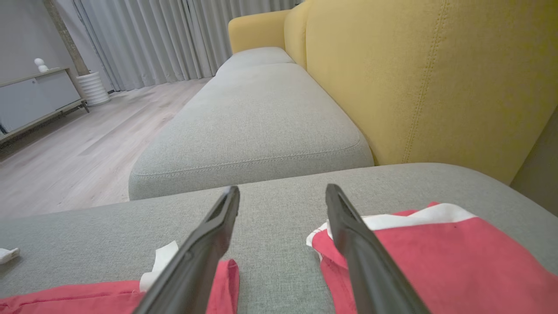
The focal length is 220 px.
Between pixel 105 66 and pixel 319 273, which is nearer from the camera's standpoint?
pixel 319 273

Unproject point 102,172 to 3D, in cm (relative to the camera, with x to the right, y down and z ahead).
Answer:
(-98.0, -0.9, 116.6)

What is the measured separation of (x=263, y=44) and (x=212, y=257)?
8.658 feet

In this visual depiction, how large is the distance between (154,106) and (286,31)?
150.1 centimetres

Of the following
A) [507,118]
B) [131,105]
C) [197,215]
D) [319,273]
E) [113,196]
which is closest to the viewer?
[319,273]

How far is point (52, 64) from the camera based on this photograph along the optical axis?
2.224m

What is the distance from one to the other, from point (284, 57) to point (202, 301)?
1695 mm

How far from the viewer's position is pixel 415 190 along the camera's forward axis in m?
0.271

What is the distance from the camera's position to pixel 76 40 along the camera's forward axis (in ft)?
8.369

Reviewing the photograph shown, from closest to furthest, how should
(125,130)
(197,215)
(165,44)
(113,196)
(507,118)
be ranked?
1. (197,215)
2. (507,118)
3. (113,196)
4. (125,130)
5. (165,44)

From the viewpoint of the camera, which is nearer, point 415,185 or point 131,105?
point 415,185

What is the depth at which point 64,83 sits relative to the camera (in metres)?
2.082

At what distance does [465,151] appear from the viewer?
387 millimetres

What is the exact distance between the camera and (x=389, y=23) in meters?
0.388

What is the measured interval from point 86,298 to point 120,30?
392.5 cm

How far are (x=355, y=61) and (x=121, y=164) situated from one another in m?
1.309

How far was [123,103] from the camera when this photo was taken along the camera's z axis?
98.07 inches

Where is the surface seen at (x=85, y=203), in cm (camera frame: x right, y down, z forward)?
(-88.4, 13.2, 94.9)

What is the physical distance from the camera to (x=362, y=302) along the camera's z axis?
2.58 inches

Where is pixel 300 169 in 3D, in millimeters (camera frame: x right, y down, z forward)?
(42, -10, 436)

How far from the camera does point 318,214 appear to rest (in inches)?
9.49

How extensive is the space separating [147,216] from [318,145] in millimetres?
326
